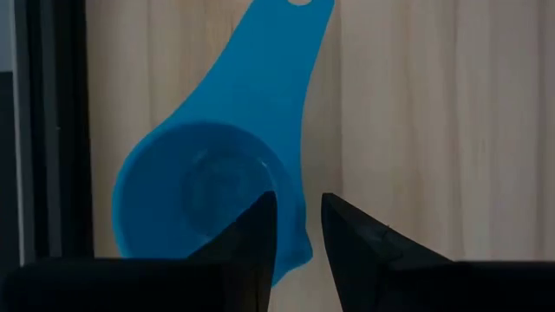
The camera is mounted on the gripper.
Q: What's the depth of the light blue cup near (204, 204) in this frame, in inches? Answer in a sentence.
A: The camera is 5.1 inches from the light blue cup near (204, 204).
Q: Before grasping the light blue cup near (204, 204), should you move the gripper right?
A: No.
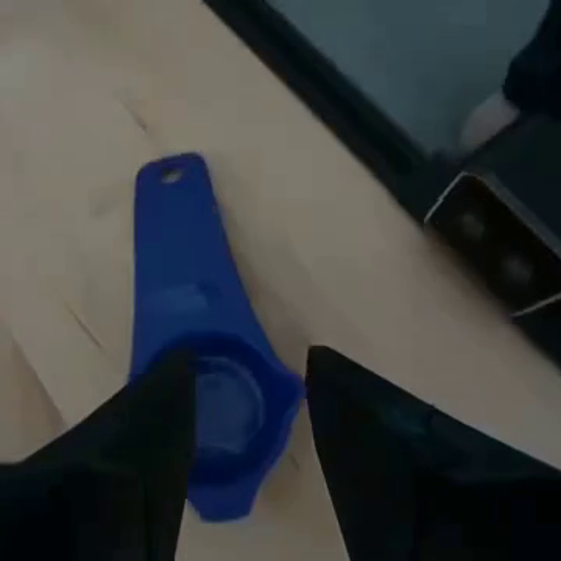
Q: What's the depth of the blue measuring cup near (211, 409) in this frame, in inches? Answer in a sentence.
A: The camera is 6.7 inches from the blue measuring cup near (211, 409).
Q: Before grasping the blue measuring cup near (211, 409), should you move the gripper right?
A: No.
